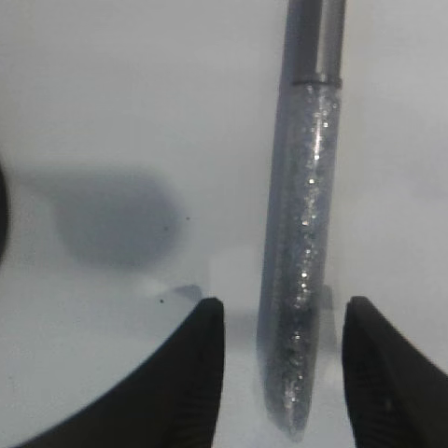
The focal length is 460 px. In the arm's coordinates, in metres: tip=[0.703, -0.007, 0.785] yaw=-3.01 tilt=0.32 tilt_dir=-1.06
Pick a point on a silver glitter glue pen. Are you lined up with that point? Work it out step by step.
Silver glitter glue pen: at (302, 243)
Going straight down, the gripper lands at: (287, 317)
Error right in the picture ≈ 0.004 m
Error up in the picture ≈ 0.022 m
Picture right, in the arm's axes = (cos(yaw), sin(yaw)) = (cos(-3.01), sin(-3.01)) = (-0.991, -0.131)
Picture up, in the arm's axes = (-sin(yaw), cos(yaw)) = (0.131, -0.991)
Move = error right · picture right + error up · picture up = 0.004 · (-0.991, -0.131) + 0.022 · (0.131, -0.991) = (-0.001, -0.022) m
Target = tip + move = (0.703, -0.007) + (-0.001, -0.022) = (0.702, -0.029) m
Length of the move = √((-0.001)² + (-0.022)²) = 0.022 m
Lined up (within 0.02 m)? 0.022 ≥ 0.02, so no
